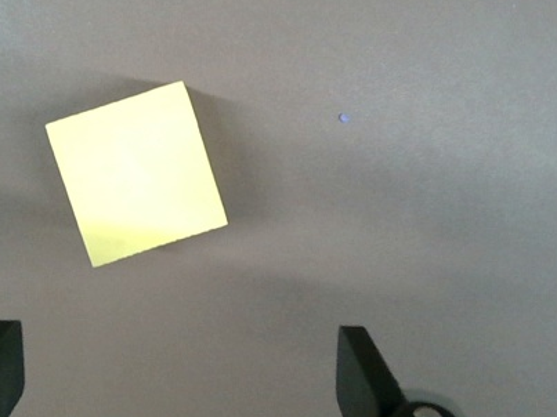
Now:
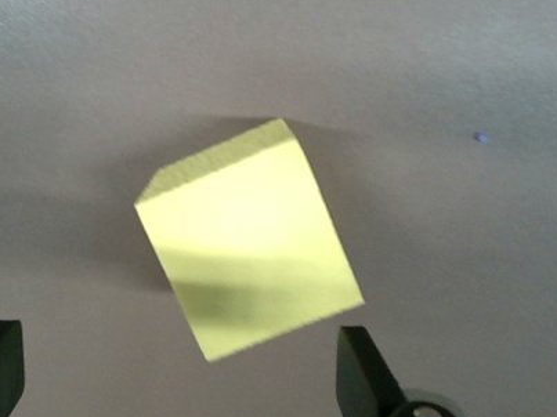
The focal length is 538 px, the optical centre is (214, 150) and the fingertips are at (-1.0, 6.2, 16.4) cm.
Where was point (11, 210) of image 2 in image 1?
out of view
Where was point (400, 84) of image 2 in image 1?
[280, 67]
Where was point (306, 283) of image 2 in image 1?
[183, 208]
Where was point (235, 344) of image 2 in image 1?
[119, 253]
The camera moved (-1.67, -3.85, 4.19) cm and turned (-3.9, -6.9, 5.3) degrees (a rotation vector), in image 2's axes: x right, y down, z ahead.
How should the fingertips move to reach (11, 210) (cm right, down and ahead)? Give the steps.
Same point in image 1: out of view, so can't triangulate
Depth by eye ≈ 24.7 cm
Right of the camera = (x - centre x) × depth / focal length = (11 - 214) × 24.7 / 538 = -9.3 cm
Down from the camera = (y - centre y) × depth / focal length = (210 - 150) × 24.7 / 538 = 2.8 cm
Offset = (right, down, depth) - fingertips = (-9.3, 2.8, 24.7) - (-1.0, 6.2, 16.4) = (-8.3, -3.4, 8.3) cm
If I closed now, would that point be between the fingertips? no
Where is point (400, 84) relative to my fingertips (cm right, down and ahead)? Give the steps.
Same point in image 1: (280, 67)
Lens distortion: small
With the camera's turn undone = (280, 67) rotated by (3.9, 6.9, -5.3) degrees = (338, 18)
Parallax in y = 18 - 84 = -66 px
Pixels from centre = 18 - 150 = -132 px
Depth = (focal length × move down - pixels from centre × move ahead) / parallax = (538 × (-3.85) - (-132) × 4.19) / (-66) = (-2071.3 - (-553.08)) / (-66) = -1518.22 / (-66) = 23.0 cm
Right of the camera = (x - centre x) × depth / focal length = (400 - 214) × 23.0 / 538 = 8.0 cm
Down from the camera = (y - centre y) × depth / focal length = (84 - 150) × 23.0 / 538 = -2.8 cm
Offset = (right, down, depth) - fingertips = (8.0, -2.8, 23.0) - (-1.0, 6.2, 16.4) = (9.0, -9.0, 6.6) cm
If I closed now, would that point be between the fingertips? no
